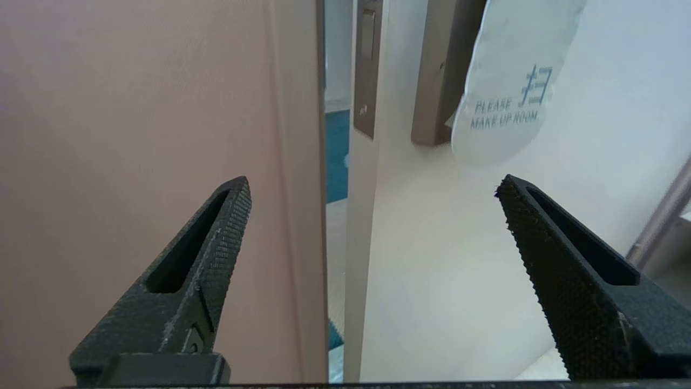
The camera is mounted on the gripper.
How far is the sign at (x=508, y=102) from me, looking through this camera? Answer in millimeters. Estimated at 222mm.
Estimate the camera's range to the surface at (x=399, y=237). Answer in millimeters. Estimated at 334mm.
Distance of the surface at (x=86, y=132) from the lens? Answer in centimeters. Somewhere near 25.9cm.
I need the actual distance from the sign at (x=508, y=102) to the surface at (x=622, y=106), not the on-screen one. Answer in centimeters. roughly 40.1cm
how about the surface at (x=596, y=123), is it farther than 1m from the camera No
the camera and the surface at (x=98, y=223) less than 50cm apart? Yes
